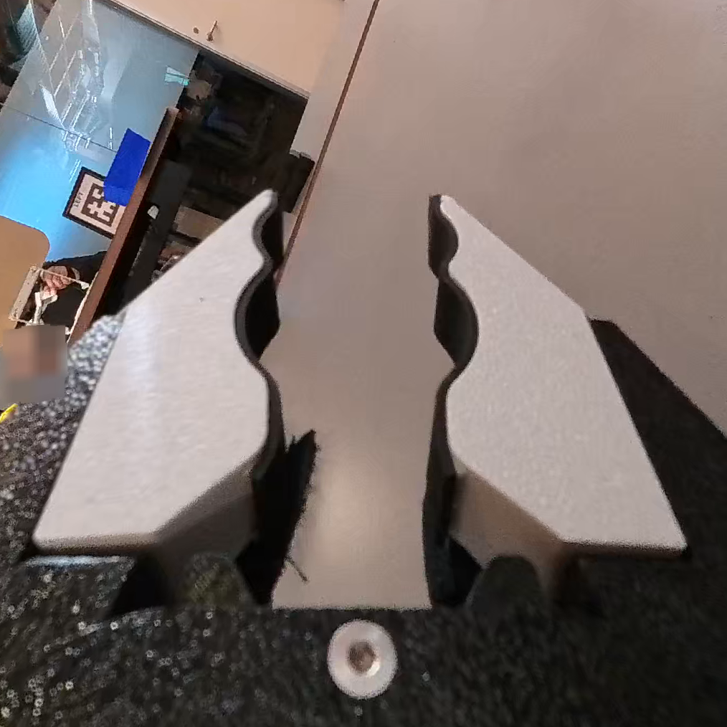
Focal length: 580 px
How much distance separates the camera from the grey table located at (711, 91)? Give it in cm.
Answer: 14.3cm from the camera.
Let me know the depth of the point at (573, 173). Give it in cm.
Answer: Looks like 18.4cm.
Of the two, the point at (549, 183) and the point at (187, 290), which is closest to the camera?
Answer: I'd say the point at (187, 290).
